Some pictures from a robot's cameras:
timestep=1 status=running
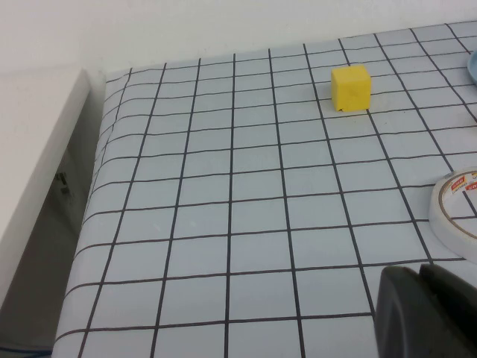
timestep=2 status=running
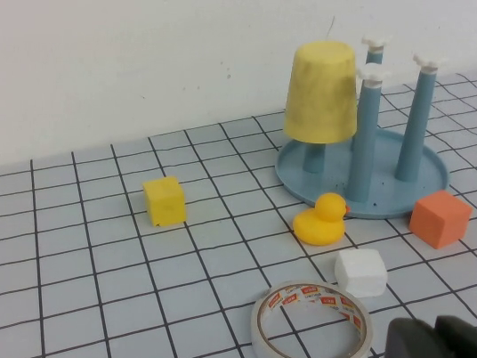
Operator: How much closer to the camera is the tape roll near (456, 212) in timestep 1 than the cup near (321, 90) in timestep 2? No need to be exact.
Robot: 18 centimetres
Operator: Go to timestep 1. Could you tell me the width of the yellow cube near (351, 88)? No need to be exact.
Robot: 4 centimetres
